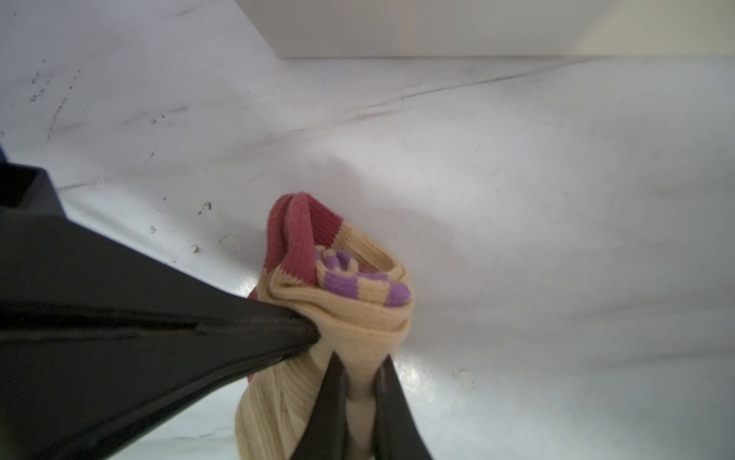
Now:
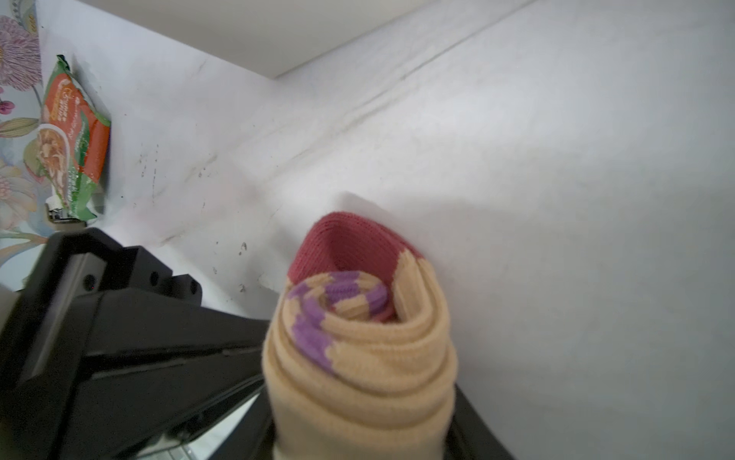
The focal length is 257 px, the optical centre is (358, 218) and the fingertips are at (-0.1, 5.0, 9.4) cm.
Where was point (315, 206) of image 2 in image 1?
[309, 177]
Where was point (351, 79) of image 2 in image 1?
[360, 85]
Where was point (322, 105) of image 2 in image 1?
[329, 96]
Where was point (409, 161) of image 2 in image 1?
[397, 157]
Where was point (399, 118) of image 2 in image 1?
[394, 125]
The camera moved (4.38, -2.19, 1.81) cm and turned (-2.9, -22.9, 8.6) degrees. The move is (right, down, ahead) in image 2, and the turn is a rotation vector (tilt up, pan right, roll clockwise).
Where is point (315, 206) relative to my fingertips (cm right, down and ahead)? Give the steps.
In image 1: (309, 177)
Lens distortion: small
With the camera's turn undone = (309, 177) rotated by (2.9, 22.9, -8.6) degrees = (406, 163)
Parallax in x = 406 − 315 = 91 px
Pixels from centre = 406 − 358 = 48 px
Depth = (focal length × move right − pixels from centre × move ahead) ÷ parallax = (257 × 4.38 − 48 × 1.81) ÷ 91 = (1125.66 − 86.88) ÷ 91 = 1038.78 ÷ 91 = 11.4 cm
Right of the camera = (x − centre x) × depth ÷ focal length = (315 − 358) × 11.4 ÷ 257 = -1.9 cm
Down from the camera = (y − centre y) × depth ÷ focal length = (206 − 218) × 11.4 ÷ 257 = -0.5 cm
From the fingertips = (right, down, depth) − fingertips = (-1.9, -0.5, 11.4) − (-0.1, 5.0, 9.4) = (-1.8, -5.5, 2.0) cm
If I closed now, would that point be between the fingertips? no
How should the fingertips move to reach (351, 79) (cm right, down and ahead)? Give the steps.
In image 1: (360, 85)
Lens distortion: small
With the camera's turn undone = (360, 85) rotated by (2.9, 22.9, -8.6) degrees = (446, 51)
Parallax in x = 446 − 351 = 95 px
Pixels from centre = 446 − 358 = 88 px
Depth = (focal length × move right − pixels from centre × move ahead) ÷ parallax = (257 × 4.38 − 88 × 1.81) ÷ 95 = (1125.66 − 159.28) ÷ 95 = 966.38 ÷ 95 = 10.2 cm
Right of the camera ≈ -0.2 cm
Down from the camera ≈ -5.1 cm
From the fingertips = (right, down, depth) − fingertips = (-0.2, -5.1, 10.2) − (-0.1, 5.0, 9.4) = (-0.1, -10.1, 0.8) cm
If I closed now, would that point be between the fingertips? no
